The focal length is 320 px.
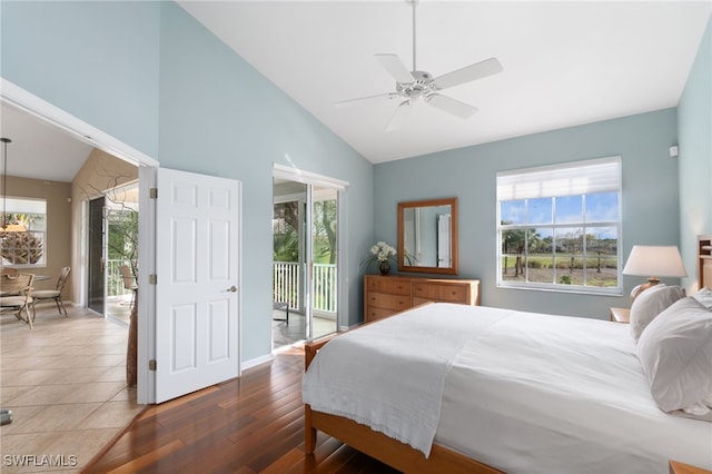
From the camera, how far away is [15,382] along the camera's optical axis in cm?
307

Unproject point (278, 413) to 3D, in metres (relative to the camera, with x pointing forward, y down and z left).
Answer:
(2.56, 1.41, 0.62)

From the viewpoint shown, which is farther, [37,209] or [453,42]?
[37,209]

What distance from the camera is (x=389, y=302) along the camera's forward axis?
4.91 meters

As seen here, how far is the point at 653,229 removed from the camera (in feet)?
11.4

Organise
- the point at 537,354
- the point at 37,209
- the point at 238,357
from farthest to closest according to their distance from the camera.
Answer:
1. the point at 37,209
2. the point at 238,357
3. the point at 537,354

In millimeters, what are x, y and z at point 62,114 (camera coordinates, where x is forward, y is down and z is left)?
(1719, -661, 1576)

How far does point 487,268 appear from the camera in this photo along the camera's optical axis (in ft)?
14.8

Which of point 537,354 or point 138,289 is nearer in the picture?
point 537,354

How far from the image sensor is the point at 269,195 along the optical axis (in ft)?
12.5

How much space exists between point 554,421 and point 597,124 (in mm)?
3801

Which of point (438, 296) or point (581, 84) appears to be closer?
point (581, 84)

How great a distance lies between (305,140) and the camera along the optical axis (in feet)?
14.1

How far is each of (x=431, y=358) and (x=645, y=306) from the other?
1.51m

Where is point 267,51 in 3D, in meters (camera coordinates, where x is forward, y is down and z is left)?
(3.36, -1.95, 0.93)

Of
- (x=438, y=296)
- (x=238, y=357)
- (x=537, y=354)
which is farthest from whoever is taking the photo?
(x=438, y=296)

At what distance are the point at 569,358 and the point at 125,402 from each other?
3.39 m

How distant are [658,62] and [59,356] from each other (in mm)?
6866

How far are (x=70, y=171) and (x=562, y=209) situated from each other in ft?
29.6

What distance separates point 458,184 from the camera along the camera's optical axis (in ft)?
15.7

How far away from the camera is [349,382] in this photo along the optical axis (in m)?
1.89

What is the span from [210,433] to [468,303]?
3257 millimetres

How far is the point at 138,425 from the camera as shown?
239 cm
